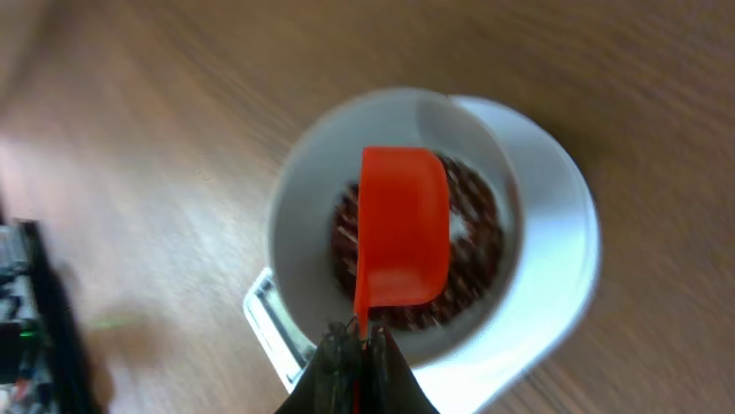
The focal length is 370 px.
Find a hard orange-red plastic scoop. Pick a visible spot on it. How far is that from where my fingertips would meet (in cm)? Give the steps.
Where the fingertips would meet: at (363, 343), depth ~ 9.5 cm
Hard orange-red plastic scoop: at (404, 190), depth ~ 11.3 cm
Forward = object depth - fingertip depth = 11.3 - 9.5 = 1.8 cm
Right of the fingertips ~ 1.2 cm
Down from the fingertips ~ -4.0 cm
Total distance = sqrt(forward**2 + right**2 + down**2) = sqrt(1.8**2 + 1.2**2 + (-4.0)**2) = 4.5 cm
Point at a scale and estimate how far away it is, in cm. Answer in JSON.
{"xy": [542, 306], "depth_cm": 16.5}
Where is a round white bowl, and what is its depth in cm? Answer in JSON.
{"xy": [394, 116], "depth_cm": 17.9}
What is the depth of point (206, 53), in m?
0.397
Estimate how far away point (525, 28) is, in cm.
23.4
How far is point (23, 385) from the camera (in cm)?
38.7
